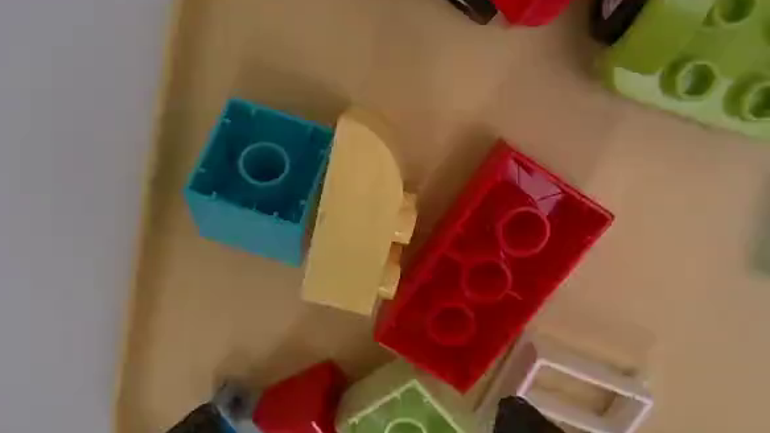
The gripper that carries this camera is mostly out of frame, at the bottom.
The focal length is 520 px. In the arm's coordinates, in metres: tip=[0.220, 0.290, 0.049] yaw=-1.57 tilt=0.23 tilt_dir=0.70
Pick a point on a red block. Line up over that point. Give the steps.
Red block: pixel (493, 268)
Where the gripper would land: (388, 311)
Gap right in the image ~ 0.029 m
Gap up in the image ~ 0.012 m
Image right, in the arm's axes = (cos(yaw), sin(yaw)) = (cos(-1.57), sin(-1.57)) = (0.001, -1.000)
Image up, in the arm's axes = (-sin(yaw), cos(yaw)) = (1.000, 0.001)
Move = gap right * image right + gap up * image up = 0.029 * (0.001, -1.000) + 0.012 * (1.000, 0.001) = (0.012, -0.029) m
New position = tip + move = (0.220, 0.290) + (0.012, -0.029) = (0.232, 0.261) m
Length of the move = sqrt(0.012**2 + (-0.029)**2) = 0.031 m
Lined up already (within 0.02 m)? 0.031 >= 0.02, so no
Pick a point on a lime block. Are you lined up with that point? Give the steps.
Lime block: pixel (407, 427)
Where the gripper would land: (388, 311)
Gap right in the image ~ 0.006 m
Gap up in the image ~ -0.042 m
Image right, in the arm's axes = (cos(yaw), sin(yaw)) = (cos(-1.57), sin(-1.57)) = (0.001, -1.000)
Image up, in the arm's axes = (-sin(yaw), cos(yaw)) = (1.000, 0.001)
Move = gap right * image right + gap up * image up = 0.006 * (0.001, -1.000) + (-0.042) * (1.000, 0.001) = (-0.042, -0.006) m
New position = tip + move = (0.220, 0.290) + (-0.042, -0.006) = (0.178, 0.284) m
Length of the move = sqrt((-0.042)**2 + (-0.006)**2) = 0.042 m
Lined up (within 0.02 m)? 0.042 >= 0.02, so no
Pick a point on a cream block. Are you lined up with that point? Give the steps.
Cream block: pixel (350, 223)
Where the gripper would land: (388, 311)
Gap right in the image ~ -0.009 m
Gap up in the image ~ 0.027 m
Image right, in the arm's axes = (cos(yaw), sin(yaw)) = (cos(-1.57), sin(-1.57)) = (0.001, -1.000)
Image up, in the arm's axes = (-sin(yaw), cos(yaw)) = (1.000, 0.001)
Move = gap right * image right + gap up * image up = -0.009 * (0.001, -1.000) + 0.027 * (1.000, 0.001) = (0.027, 0.009) m
New position = tip + move = (0.220, 0.290) + (0.027, 0.009) = (0.247, 0.299) m
Length of the move = sqrt(0.027**2 + 0.009**2) = 0.028 m
Lined up (within 0.02 m)? 0.028 >= 0.02, so no
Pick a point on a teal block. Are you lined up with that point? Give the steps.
Teal block: pixel (243, 227)
Where the gripper would land: (388, 311)
Gap right in the image ~ -0.038 m
Gap up in the image ~ 0.024 m
Image right, in the arm's axes = (cos(yaw), sin(yaw)) = (cos(-1.57), sin(-1.57)) = (0.001, -1.000)
Image up, in the arm's axes = (-sin(yaw), cos(yaw)) = (1.000, 0.001)
Move = gap right * image right + gap up * image up = -0.038 * (0.001, -1.000) + 0.024 * (1.000, 0.001) = (0.024, 0.038) m
New position = tip + move = (0.220, 0.290) + (0.024, 0.038) = (0.244, 0.328) m
Length of the move = sqrt(0.024**2 + 0.038**2) = 0.045 m
Lined up (within 0.02 m)? 0.045 >= 0.02, so no
